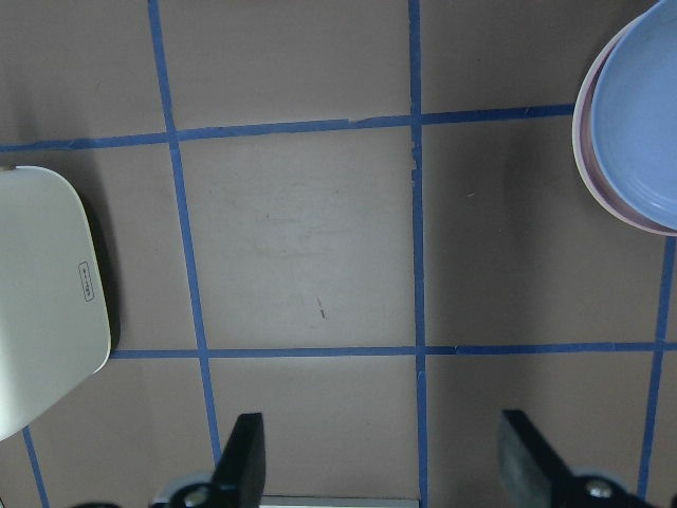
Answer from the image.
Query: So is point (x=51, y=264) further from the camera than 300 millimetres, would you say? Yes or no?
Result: Yes.
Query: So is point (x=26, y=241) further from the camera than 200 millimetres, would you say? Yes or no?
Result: Yes.
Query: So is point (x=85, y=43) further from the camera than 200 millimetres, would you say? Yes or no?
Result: Yes.
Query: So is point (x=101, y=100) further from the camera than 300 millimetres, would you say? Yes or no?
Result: Yes.
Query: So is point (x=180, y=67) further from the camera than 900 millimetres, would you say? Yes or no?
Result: No.
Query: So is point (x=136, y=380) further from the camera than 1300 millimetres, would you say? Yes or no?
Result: No.
